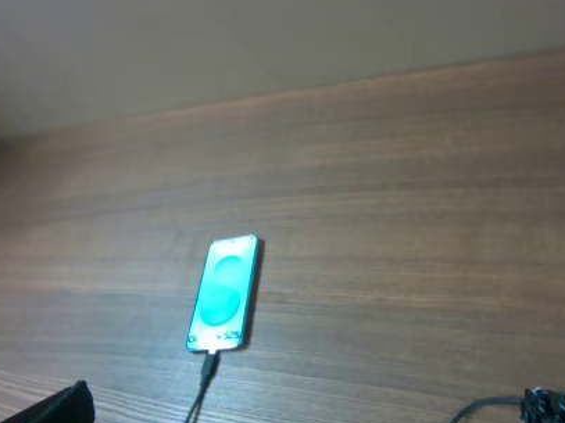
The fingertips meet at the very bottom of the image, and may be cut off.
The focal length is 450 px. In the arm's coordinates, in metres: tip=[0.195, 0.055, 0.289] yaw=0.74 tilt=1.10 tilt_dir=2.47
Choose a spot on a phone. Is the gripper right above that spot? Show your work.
Phone: at (221, 315)
Going straight down, the gripper lands: below the picture
Offset right in the picture ~ -0.197 m
Offset up in the picture ~ 0.207 m
Picture right, in the arm's axes = (cos(yaw), sin(yaw)) = (cos(0.74), sin(0.74)) = (0.738, 0.674)
Picture up, in the arm's axes = (-sin(yaw), cos(yaw)) = (-0.674, 0.738)
Move = offset right * picture right + offset up * picture up = -0.197 * (0.738, 0.674) + 0.207 * (-0.674, 0.738) = (-0.285, 0.020) m
Goal = tip + move = (0.195, 0.055) + (-0.285, 0.020) = (-0.090, 0.075) m
Length of the move = sqrt((-0.285)**2 + 0.020**2) = 0.286 m
Lined up (within 0.02 m)? 0.286 >= 0.02, so no
